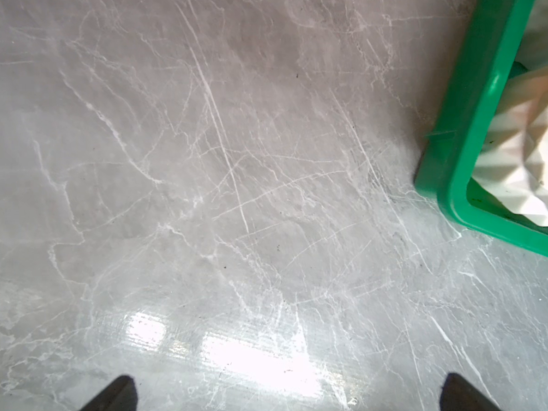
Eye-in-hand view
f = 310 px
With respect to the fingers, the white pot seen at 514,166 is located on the right.
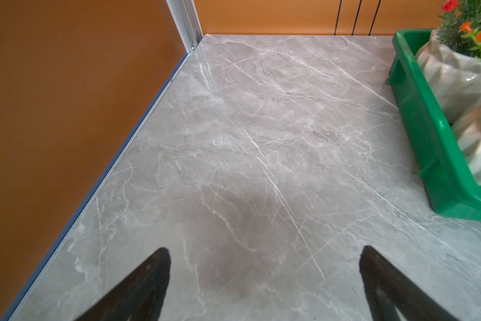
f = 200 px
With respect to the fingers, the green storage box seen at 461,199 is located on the right.
